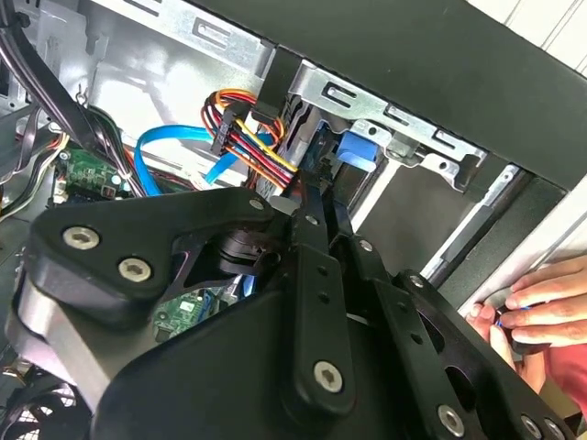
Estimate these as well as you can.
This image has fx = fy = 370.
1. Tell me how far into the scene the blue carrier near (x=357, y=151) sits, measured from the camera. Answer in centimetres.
15.0 cm
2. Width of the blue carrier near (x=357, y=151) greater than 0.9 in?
Nope
